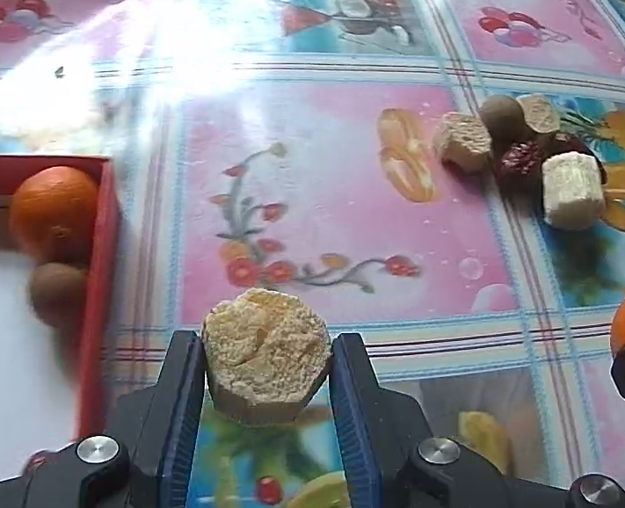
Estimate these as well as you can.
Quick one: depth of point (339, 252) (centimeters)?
about 20.5 cm
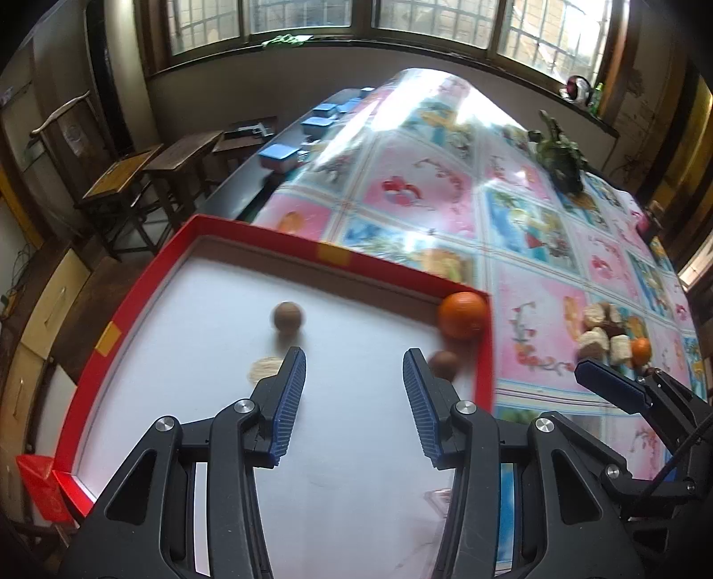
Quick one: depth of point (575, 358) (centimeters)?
about 18.9 cm
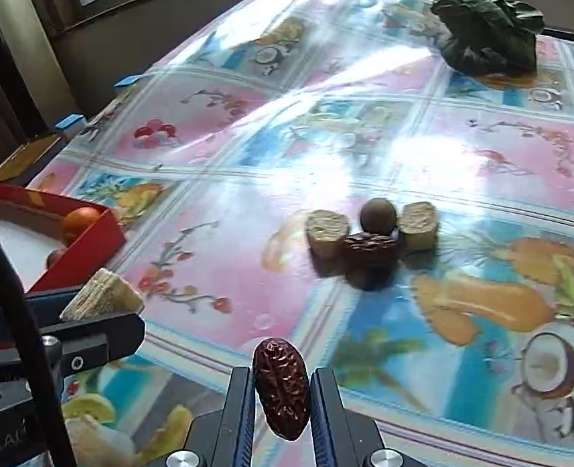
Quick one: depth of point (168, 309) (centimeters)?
about 22.1 cm
